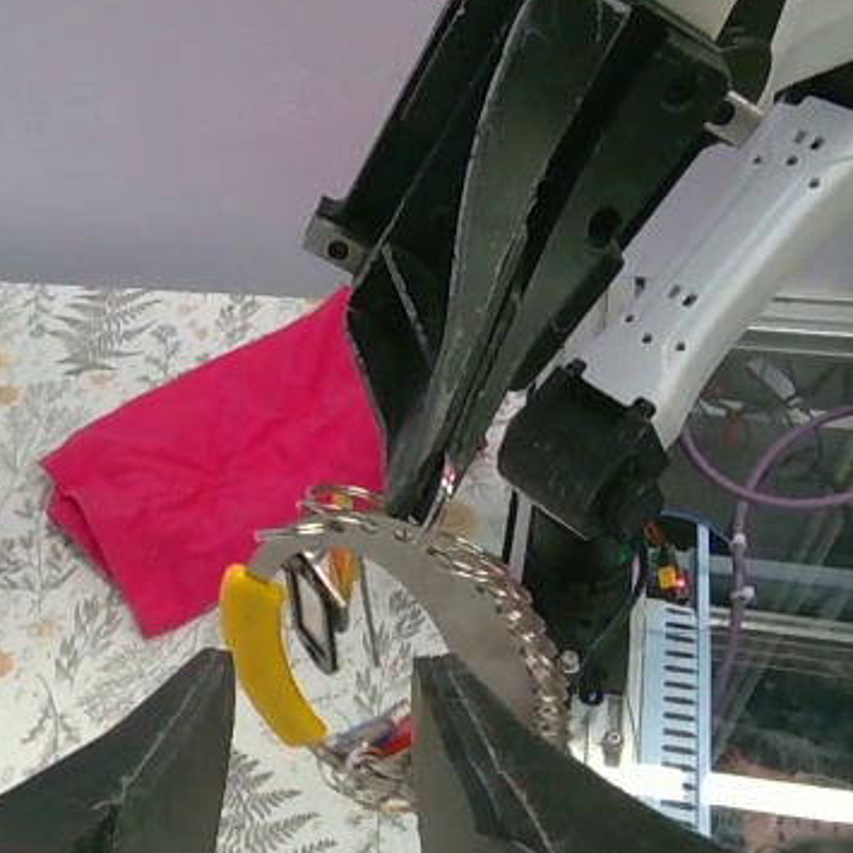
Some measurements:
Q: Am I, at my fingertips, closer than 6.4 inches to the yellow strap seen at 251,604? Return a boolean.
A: True
